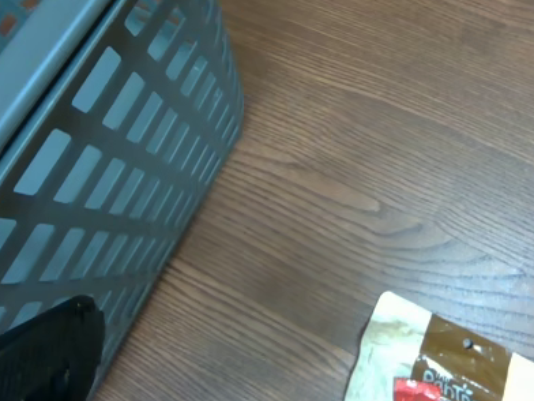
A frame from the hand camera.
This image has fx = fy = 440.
Q1. Check whether the end effector's approach axis comes within 4.6 cm of the grey slatted basket at (63, 171).
A1. No.

Q2. How much up-down offset separates the snack bag at (477, 377) from the TCP's approach line in the tool frame? Answer in a sentence.
A2. According to the wrist camera, the snack bag at (477, 377) sits relative to the claw's center line at 22.5 cm down.

Q3. distance from camera to the snack bag at (477, 377)? Tell me briefly.
A3. The depth of the snack bag at (477, 377) is 34.1 cm.

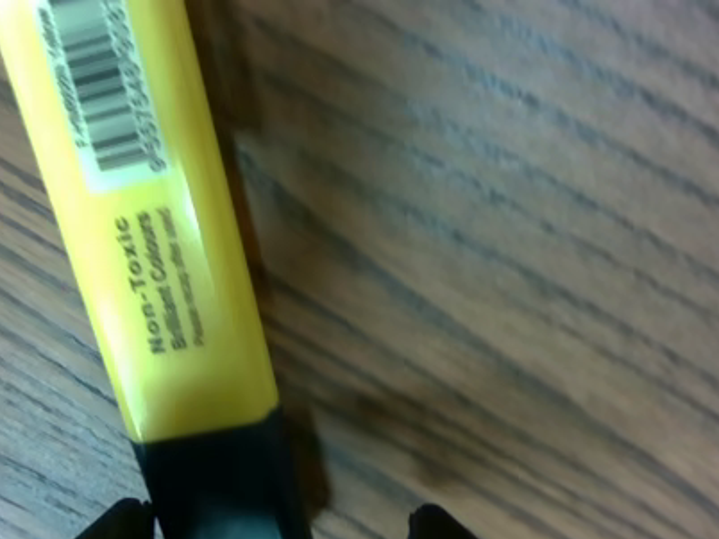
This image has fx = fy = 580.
Q4. Check whether the end effector's approach axis comes within 3 cm of the highlighter at (101, 61).
A4. No.

Q5. distance from camera to the highlighter at (101, 61)? Tell me briefly.
A5. The depth of the highlighter at (101, 61) is 7.2 cm.

